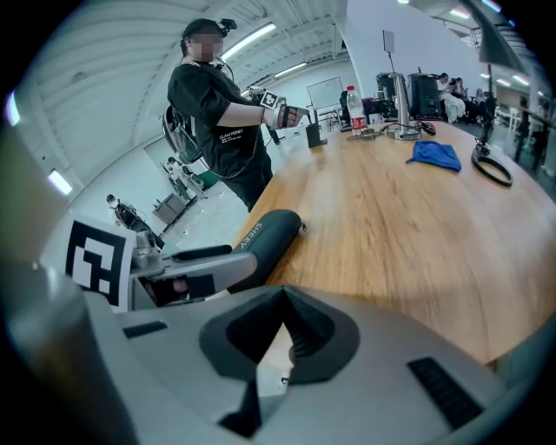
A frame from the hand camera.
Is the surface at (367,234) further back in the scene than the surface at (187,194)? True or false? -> False.
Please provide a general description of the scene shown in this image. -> The image is a wide-angle view of a large, bright indoor workspace, with parts of a grey and black gripper in the foreground. A person in dark clothing and a cap stands beside a wooden table on which several items rest. Other people and equipment are visible in the background.
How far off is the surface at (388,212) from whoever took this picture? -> 0.19 m.
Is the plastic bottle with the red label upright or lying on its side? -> Upright
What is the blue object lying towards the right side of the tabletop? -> A piece of blue fabric or a soft blue pouch
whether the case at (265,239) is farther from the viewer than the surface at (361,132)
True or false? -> False.
